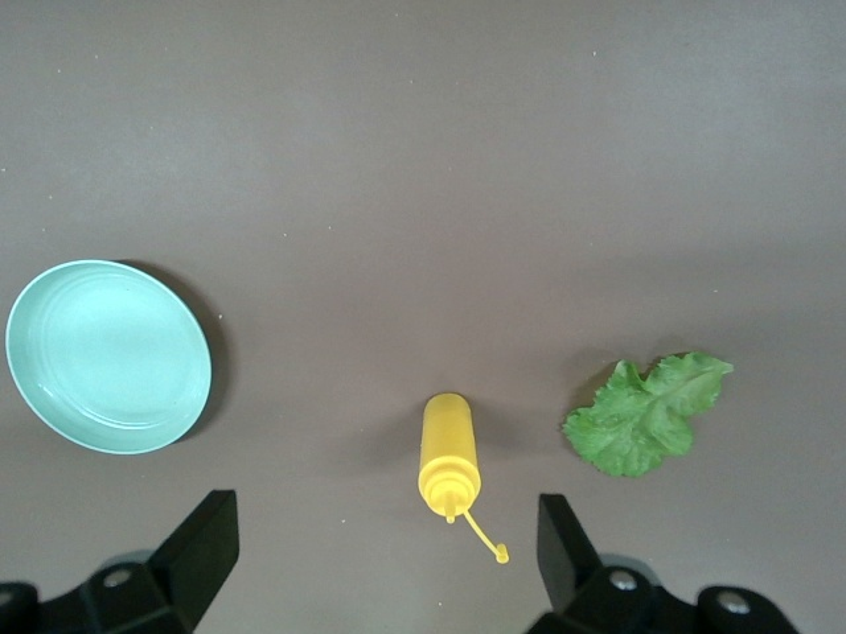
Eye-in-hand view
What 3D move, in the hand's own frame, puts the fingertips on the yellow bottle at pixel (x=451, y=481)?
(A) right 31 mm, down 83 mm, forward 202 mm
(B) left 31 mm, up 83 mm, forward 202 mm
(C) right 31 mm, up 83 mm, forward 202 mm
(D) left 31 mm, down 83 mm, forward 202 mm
(A)
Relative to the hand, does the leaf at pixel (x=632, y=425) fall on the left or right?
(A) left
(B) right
(B)
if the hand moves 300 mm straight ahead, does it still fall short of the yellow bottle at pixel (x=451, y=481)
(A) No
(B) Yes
(A)
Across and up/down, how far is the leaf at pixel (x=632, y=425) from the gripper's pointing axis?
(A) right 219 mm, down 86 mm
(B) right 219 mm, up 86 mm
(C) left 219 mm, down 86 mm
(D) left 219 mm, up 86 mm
(A)
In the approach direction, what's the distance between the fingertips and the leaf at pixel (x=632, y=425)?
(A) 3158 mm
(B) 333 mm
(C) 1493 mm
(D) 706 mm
(B)
